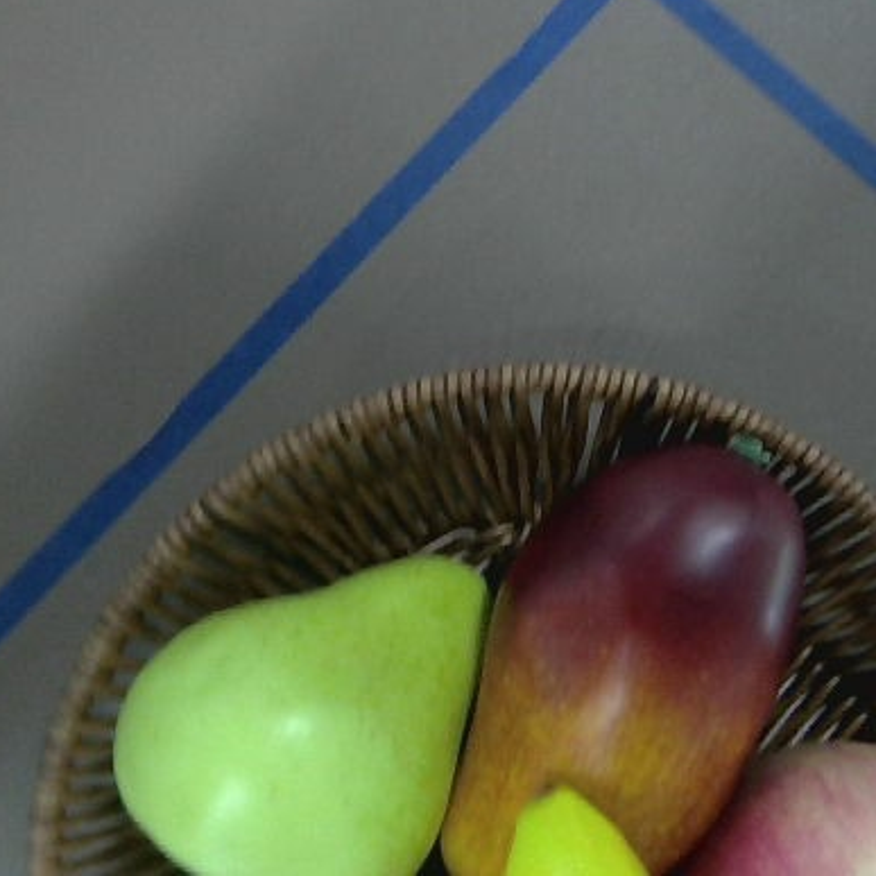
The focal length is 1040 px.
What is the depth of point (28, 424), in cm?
28.2
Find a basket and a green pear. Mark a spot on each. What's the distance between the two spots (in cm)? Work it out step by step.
Basket: at (453, 462), depth ≈ 26.3 cm
Green pear: at (286, 739), depth ≈ 20.8 cm
Gap in the image plane ≈ 5.7 cm
Depth gap = 26.3 − 20.8 = 5.5 cm
Total distance = √(gap in the image plane² + depth gap²) = √(5.7² + 5.5²) = 7.9 cm
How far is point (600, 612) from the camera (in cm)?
22.1
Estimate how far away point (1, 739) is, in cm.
27.8
